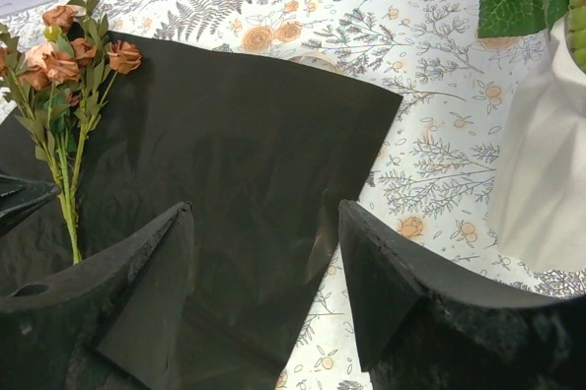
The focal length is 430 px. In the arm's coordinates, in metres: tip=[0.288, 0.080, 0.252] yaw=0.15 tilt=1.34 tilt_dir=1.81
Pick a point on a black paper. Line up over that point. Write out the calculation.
Black paper: at (241, 134)
Spot straight below the gripper: (381, 298)
Error right in the picture ≈ -0.126 m
Error up in the picture ≈ 0.176 m
Picture right, in the arm's axes = (cos(yaw), sin(yaw)) = (cos(0.15), sin(0.15)) = (0.989, 0.149)
Picture up, in the arm's axes = (-sin(yaw), cos(yaw)) = (-0.149, 0.989)
Move = error right × picture right + error up × picture up = -0.126 × (0.989, 0.149) + 0.176 × (-0.149, 0.989) = (-0.151, 0.155) m
Target = tip + move = (0.288, 0.080) + (-0.151, 0.155) = (0.137, 0.235) m
Length of the move = √((-0.151)² + 0.155²) = 0.216 m
Already lined up (within 0.02 m)? 0.216 ≥ 0.02, so no
